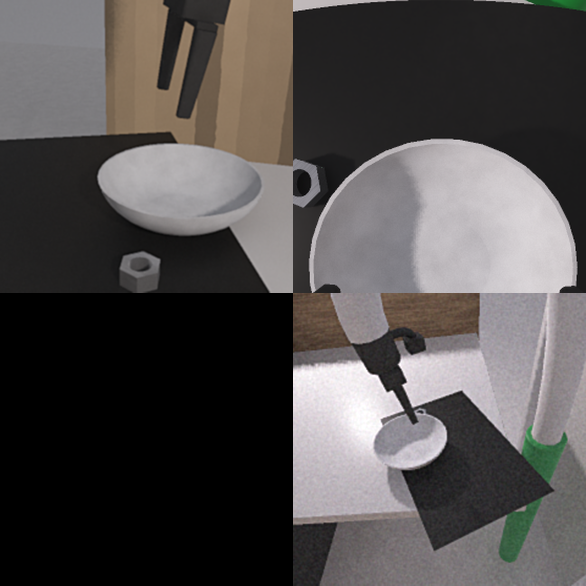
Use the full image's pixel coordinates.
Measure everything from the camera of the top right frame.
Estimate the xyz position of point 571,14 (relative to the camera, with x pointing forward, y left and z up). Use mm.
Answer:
(261, -116, 121)

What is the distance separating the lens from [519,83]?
252 millimetres

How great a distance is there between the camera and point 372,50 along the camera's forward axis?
10.18 inches

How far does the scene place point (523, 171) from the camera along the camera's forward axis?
19.7 cm

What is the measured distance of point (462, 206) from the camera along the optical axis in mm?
233

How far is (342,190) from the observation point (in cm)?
19.7

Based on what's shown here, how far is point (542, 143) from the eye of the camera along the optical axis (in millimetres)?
244

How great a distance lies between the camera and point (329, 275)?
20.2 cm

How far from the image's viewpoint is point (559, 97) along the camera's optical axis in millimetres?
250

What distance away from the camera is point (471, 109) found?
0.249 meters
